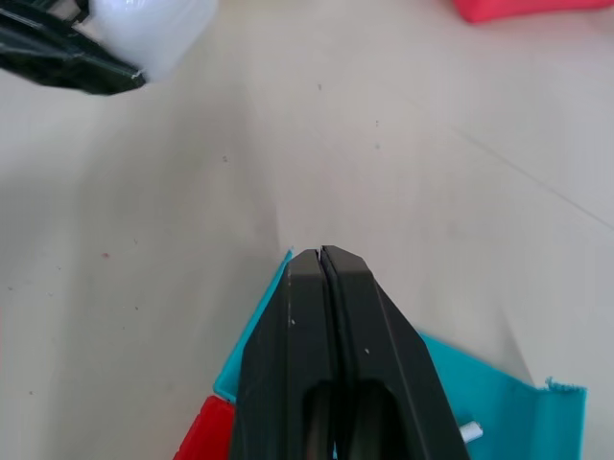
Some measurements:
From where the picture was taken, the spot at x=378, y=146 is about 27.1 cm away.
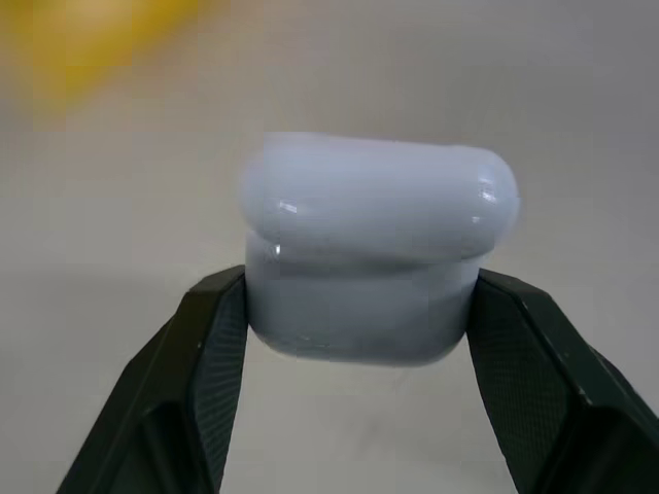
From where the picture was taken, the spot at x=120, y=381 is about 6.3 cm away.
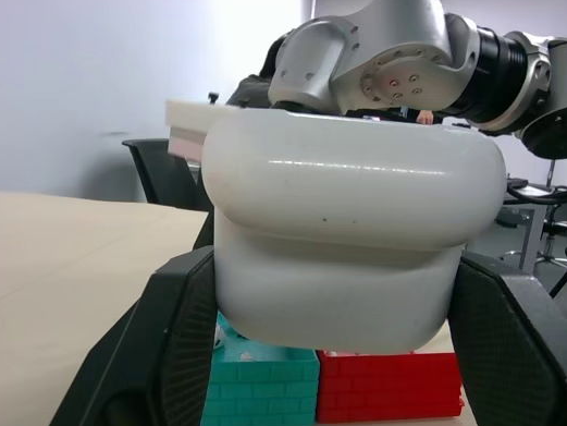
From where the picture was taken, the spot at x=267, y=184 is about 7.5 cm away.
